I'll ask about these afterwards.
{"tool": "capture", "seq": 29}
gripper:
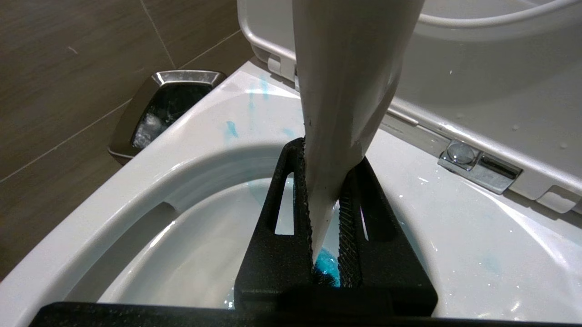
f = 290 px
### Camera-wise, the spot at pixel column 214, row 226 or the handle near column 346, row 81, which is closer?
The handle near column 346, row 81

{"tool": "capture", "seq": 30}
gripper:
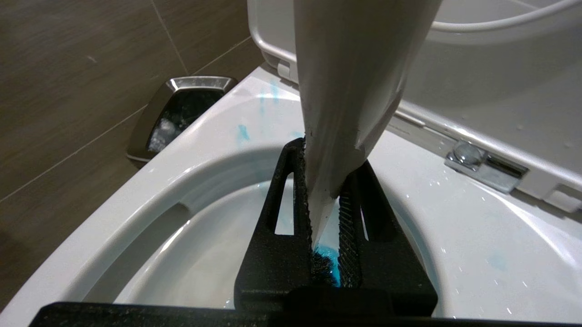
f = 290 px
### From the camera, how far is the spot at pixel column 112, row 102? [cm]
55 centimeters

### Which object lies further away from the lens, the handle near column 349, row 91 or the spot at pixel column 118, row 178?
The spot at pixel column 118, row 178

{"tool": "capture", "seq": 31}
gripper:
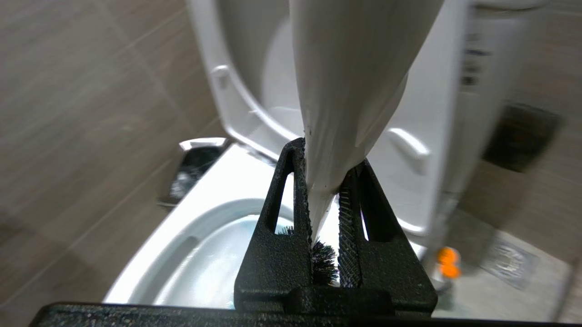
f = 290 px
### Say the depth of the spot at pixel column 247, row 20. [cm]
39 centimeters

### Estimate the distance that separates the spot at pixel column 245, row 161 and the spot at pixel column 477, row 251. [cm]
65 centimeters

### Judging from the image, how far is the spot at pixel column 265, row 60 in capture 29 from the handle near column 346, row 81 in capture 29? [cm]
30 centimeters

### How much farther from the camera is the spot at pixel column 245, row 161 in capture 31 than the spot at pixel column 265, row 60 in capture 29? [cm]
22 centimeters

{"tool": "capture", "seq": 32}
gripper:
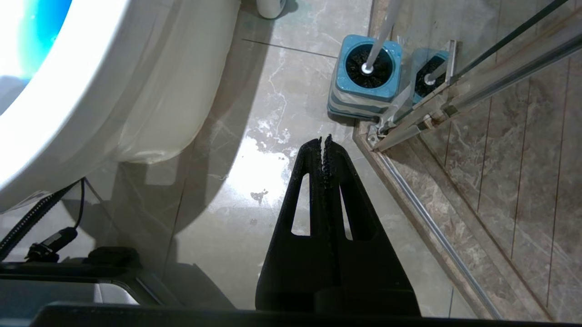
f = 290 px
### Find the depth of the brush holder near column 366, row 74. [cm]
49 centimeters

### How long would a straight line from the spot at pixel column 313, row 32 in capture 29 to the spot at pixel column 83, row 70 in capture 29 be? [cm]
58 centimeters

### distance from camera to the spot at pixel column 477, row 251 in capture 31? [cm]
76 centimeters

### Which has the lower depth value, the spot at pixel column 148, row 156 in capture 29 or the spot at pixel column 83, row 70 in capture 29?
The spot at pixel column 148, row 156 in capture 29

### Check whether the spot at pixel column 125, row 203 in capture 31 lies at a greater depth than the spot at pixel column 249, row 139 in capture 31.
Yes

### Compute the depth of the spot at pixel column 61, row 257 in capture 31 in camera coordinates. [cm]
73 centimeters

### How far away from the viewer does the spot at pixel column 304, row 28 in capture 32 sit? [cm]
67 centimeters

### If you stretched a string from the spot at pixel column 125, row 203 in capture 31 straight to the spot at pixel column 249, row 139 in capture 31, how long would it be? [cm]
49 centimeters

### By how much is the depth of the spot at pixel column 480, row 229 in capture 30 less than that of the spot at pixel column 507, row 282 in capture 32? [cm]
35 centimeters

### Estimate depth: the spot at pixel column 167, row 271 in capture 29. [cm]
34 centimeters

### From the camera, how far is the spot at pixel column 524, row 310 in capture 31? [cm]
66 centimeters

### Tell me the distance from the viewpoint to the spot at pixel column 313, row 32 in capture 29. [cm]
6 centimeters

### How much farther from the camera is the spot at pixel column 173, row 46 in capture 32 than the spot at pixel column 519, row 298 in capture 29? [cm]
20 centimeters

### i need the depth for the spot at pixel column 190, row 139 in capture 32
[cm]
63 centimeters

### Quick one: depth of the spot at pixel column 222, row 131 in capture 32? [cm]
64 centimeters

